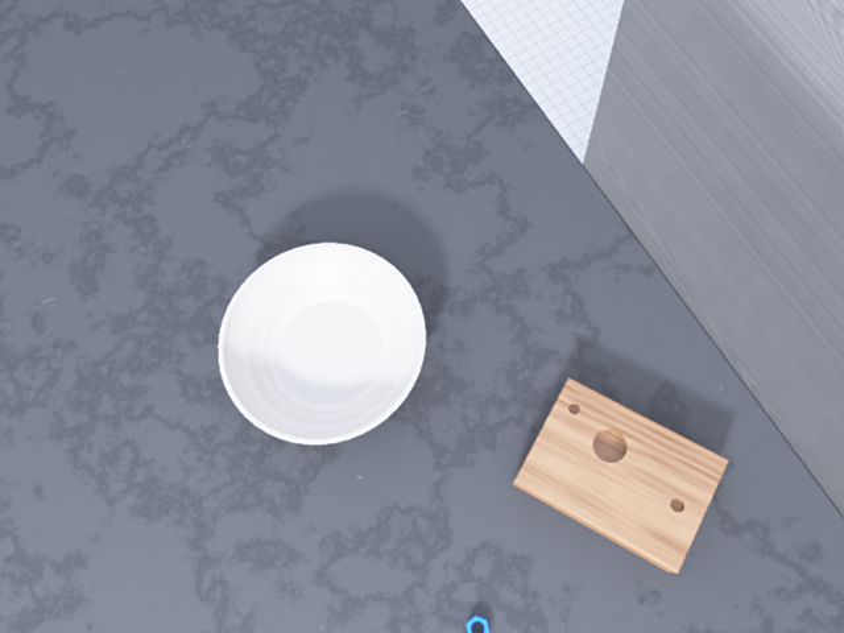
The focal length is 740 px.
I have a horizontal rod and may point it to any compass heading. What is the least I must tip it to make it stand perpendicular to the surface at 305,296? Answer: 56 degrees
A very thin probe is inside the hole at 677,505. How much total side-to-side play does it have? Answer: 7mm
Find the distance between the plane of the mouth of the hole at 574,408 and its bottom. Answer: 4mm
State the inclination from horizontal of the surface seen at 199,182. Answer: 0 degrees
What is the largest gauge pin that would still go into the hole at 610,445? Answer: 16mm
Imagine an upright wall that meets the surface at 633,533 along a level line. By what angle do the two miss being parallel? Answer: 90 degrees
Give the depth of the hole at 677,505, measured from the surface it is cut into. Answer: 4mm
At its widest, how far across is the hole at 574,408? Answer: 6mm
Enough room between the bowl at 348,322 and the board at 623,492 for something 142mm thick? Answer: no
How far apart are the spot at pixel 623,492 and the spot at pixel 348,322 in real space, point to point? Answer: 164mm
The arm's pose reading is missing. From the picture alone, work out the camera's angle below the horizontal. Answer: 71 degrees
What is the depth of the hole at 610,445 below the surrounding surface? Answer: 8mm
